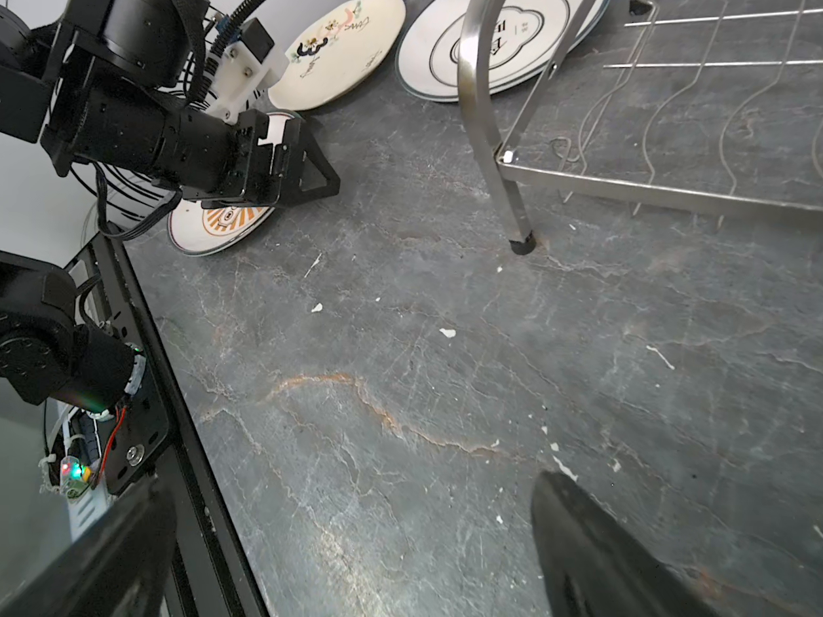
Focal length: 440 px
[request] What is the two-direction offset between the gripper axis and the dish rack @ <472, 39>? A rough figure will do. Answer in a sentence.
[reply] Lining up the fingers on the dish rack @ <472, 39> means moving them 6 centimetres to the right and 8 centimetres up.
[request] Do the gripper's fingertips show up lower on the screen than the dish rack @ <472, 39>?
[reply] Yes.
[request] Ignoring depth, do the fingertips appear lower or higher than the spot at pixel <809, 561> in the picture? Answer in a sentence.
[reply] In the picture, the fingertips appear higher than the spot at pixel <809, 561>.
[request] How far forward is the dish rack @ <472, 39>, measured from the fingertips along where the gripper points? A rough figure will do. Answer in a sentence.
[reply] For the fingertips to be even with the dish rack @ <472, 39>, the arm must advance 17 centimetres.
